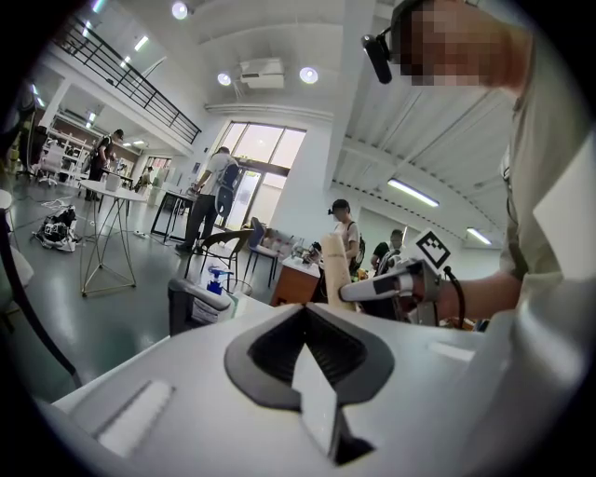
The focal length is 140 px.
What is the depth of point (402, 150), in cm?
176.7
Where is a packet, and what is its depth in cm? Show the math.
Position in the image: (335, 270)
Edge pixels: (325, 275), (347, 271)
Size in pixels = √((347 - 325)² + (275 - 271)²) = 22 px
Physical size ≈ 3.5 cm
Depth = focal length × physical size / size in pixels = 140 × 3.5 / 22 = 22.3 cm
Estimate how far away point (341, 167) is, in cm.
309.8
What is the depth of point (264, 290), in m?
1.758
